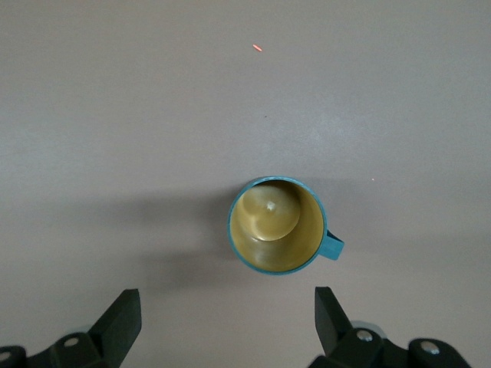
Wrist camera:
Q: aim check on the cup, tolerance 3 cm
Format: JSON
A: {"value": false}
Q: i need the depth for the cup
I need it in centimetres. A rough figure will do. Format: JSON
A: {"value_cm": 34}
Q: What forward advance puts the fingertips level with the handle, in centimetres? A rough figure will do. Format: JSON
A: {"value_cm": 9}
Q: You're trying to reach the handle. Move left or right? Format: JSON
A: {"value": "right"}
